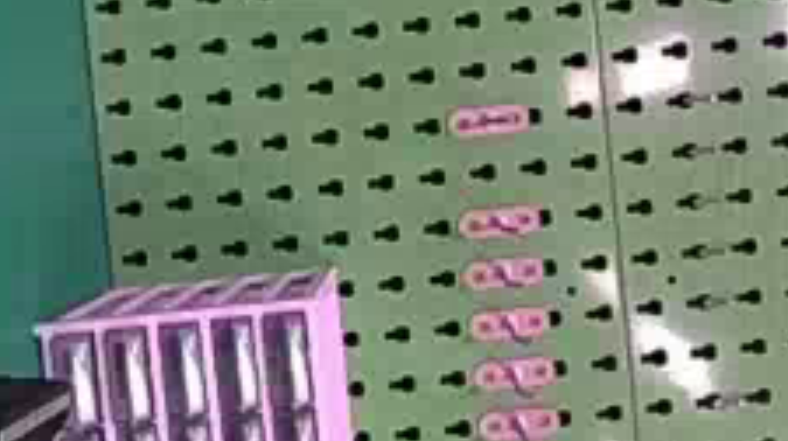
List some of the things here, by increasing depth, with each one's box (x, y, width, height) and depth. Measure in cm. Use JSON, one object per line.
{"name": "pink pegboard hook", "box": [462, 259, 84, 31], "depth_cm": 73.8}
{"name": "pink pegboard hook", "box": [459, 206, 84, 32], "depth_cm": 73.8}
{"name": "pink pegboard hook", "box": [473, 357, 87, 39], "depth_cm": 73.8}
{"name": "pink pegboard hook", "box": [469, 308, 81, 35], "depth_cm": 73.8}
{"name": "pink pegboard hook", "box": [448, 105, 84, 35], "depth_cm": 73.8}

